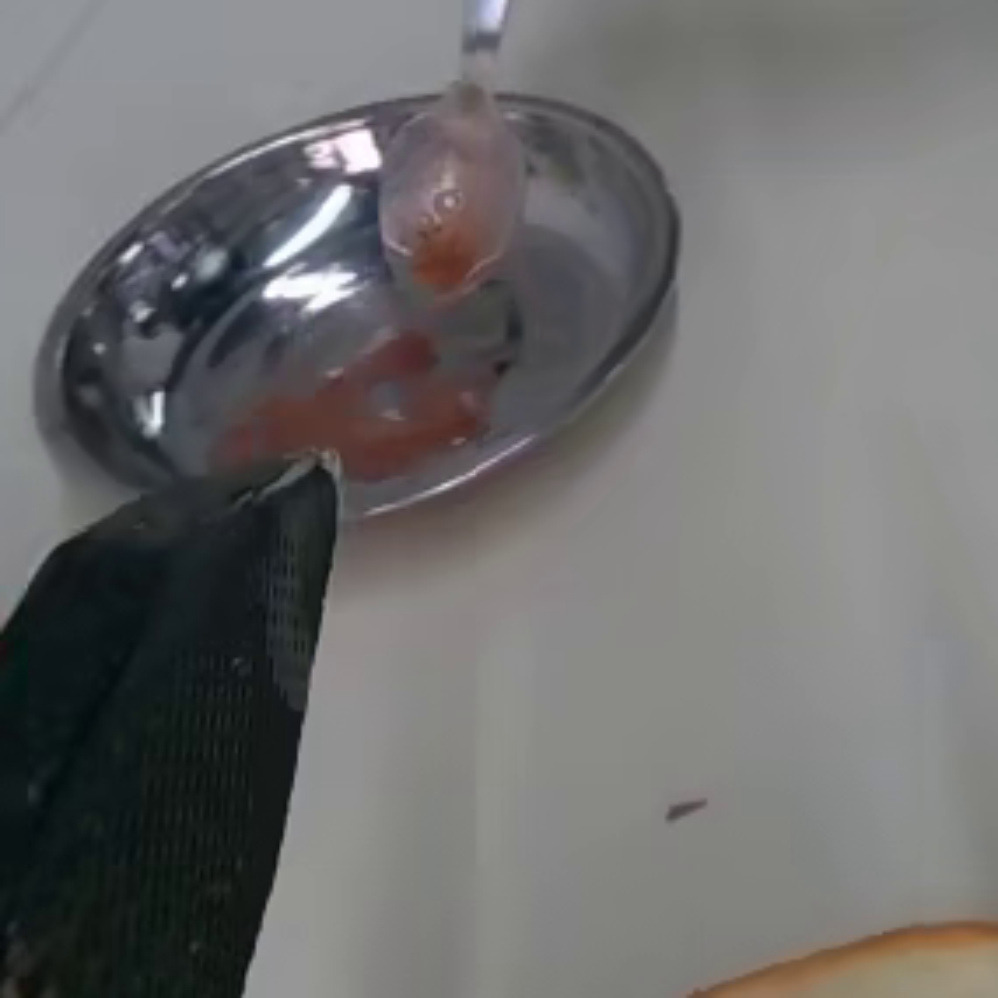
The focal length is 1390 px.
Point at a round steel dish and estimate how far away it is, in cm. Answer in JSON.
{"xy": [236, 327], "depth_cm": 31.5}
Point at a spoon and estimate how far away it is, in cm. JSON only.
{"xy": [456, 169], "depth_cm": 29.5}
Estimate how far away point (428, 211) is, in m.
0.294
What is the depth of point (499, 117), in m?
0.309
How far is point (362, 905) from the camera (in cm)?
21.0
